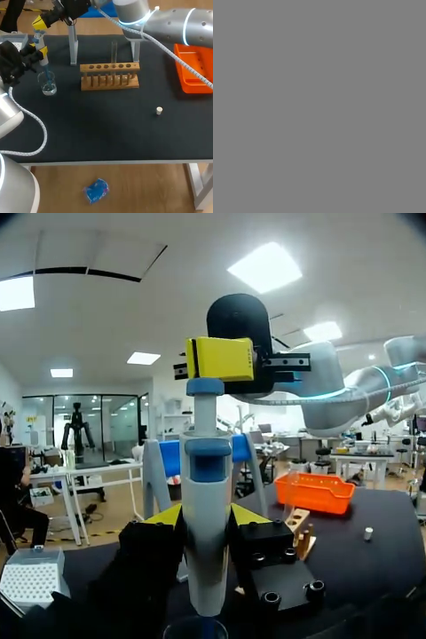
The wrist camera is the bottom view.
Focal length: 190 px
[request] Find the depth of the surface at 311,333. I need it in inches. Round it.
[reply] 105 in
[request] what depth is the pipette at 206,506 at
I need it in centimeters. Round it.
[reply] 9 cm
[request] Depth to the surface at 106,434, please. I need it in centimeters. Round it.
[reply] 513 cm
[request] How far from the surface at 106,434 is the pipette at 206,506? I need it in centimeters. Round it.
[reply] 600 cm
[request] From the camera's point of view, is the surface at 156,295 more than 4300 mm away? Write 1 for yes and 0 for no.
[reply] 0
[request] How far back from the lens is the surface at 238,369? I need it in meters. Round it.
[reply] 0.10 m
